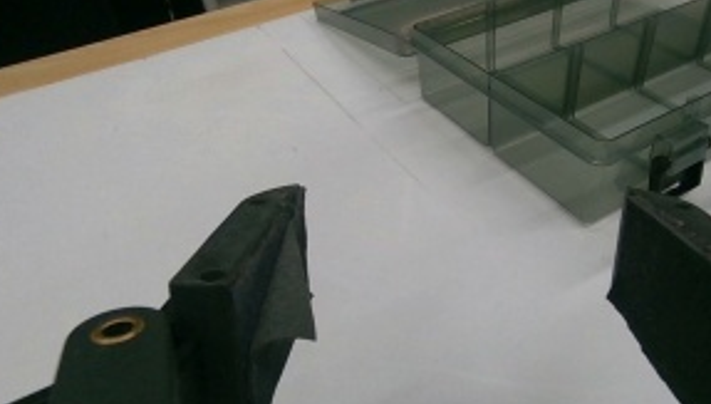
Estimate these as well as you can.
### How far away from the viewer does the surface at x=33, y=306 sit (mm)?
213 mm.

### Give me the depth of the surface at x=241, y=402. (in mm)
Its depth is about 74 mm.

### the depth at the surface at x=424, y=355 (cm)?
17.3 cm, roughly.

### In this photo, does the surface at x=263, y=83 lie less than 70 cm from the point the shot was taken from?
yes

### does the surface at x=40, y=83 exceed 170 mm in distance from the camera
yes

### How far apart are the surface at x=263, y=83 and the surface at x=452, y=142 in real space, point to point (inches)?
Best guess: 5.1 in.

